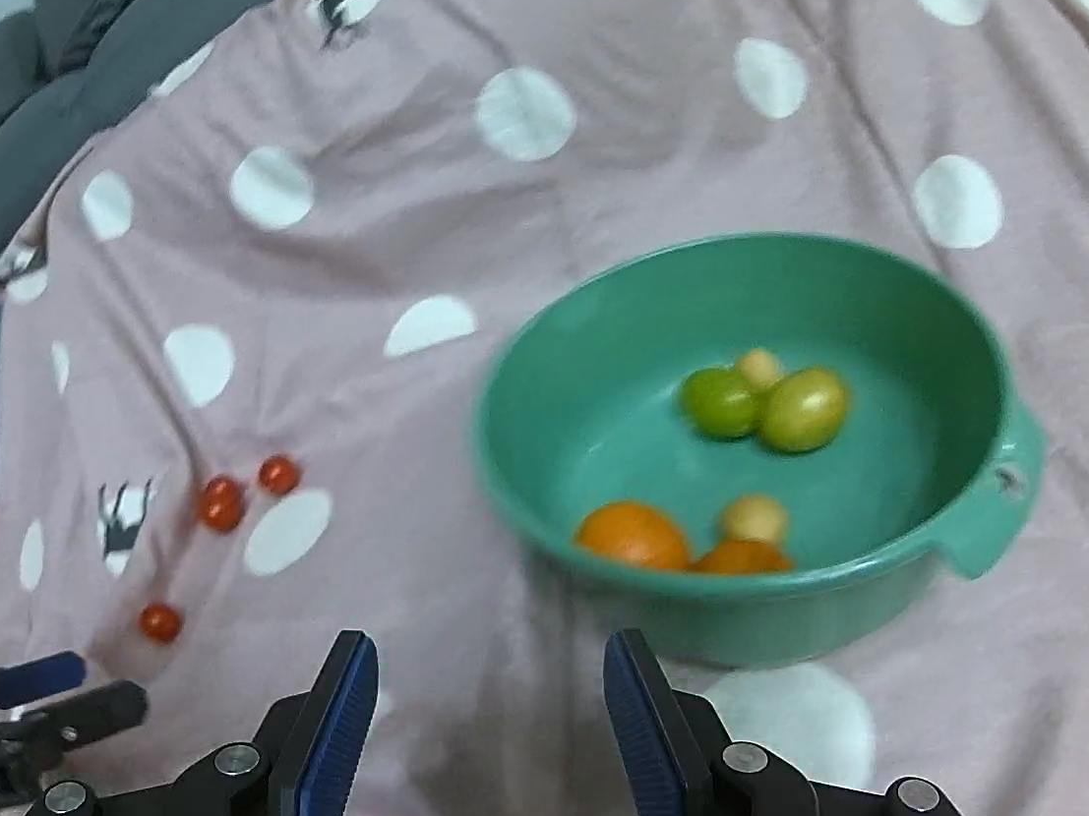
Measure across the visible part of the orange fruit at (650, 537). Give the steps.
Physical size ≈ 4.1 cm
Endpoints: (583, 519), (688, 547)
Size in pixels = √((688 - 583)² + (547 - 519)²) = 109 px
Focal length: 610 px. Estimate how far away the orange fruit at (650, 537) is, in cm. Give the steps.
Distance = focal length × physical size / size in pixels = 610 × 4.1 / 109 = 22.9 cm
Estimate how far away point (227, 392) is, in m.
0.45
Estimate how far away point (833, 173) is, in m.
0.35
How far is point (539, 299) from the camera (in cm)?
43.7
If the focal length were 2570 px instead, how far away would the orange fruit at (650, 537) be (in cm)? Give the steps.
Distance = focal length × physical size / size in pixels = 2570 × 4.1 / 109 = 96.7 cm
